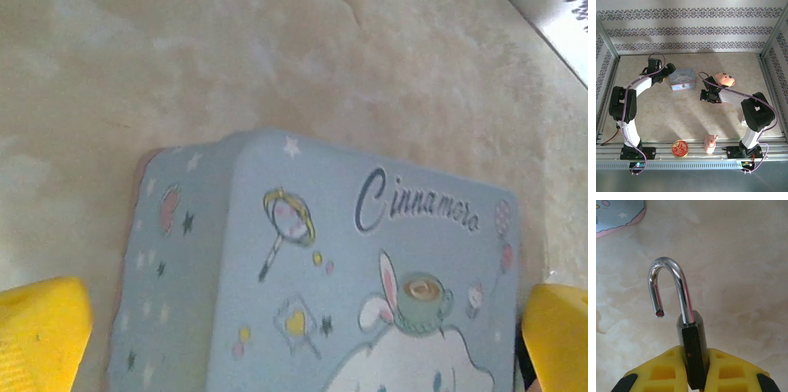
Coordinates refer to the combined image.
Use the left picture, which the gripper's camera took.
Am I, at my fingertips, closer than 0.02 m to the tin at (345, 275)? No.
